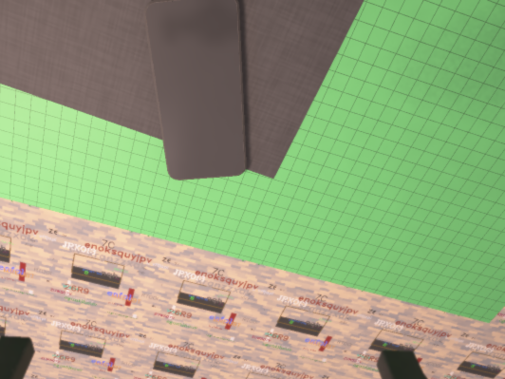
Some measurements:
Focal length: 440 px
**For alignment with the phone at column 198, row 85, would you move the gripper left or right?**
Left

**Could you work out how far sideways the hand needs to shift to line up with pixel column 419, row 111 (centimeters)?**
Right 17.3 cm

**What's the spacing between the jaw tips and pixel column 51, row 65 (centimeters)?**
30.3 cm

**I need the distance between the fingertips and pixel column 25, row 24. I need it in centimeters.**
31.3 cm

